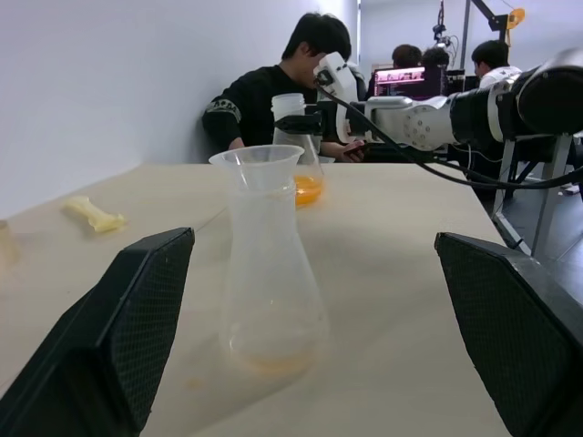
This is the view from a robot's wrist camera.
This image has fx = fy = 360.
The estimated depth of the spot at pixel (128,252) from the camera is 3 inches.
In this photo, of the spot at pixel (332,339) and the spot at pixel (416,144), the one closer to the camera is the spot at pixel (332,339).
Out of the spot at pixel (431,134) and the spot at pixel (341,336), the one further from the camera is the spot at pixel (431,134).
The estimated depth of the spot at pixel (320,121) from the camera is 17 inches.
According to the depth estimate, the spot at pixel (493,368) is 3 inches from the camera.
